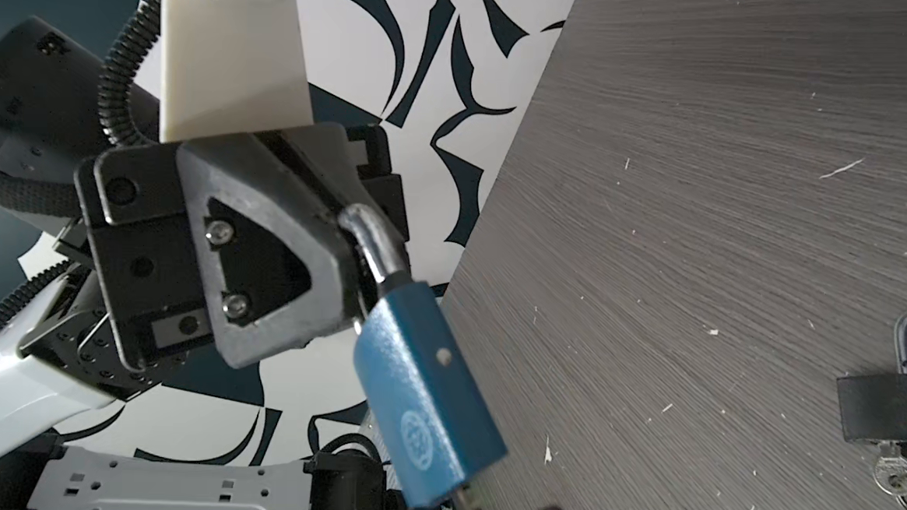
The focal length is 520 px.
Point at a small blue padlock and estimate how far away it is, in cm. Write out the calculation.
Location: (430, 409)
Endpoints: (353, 205), (460, 485)
Size in pixels = √((460 - 353)² + (485 - 205)²) = 300 px
Actual size ≈ 5.8 cm
Distance from the camera = focal length × actual size / size in pixels = 520 × 5.8 / 300 = 10.1 cm
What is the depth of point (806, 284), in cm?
29.8
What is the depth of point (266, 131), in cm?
16.8
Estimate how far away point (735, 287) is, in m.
0.337
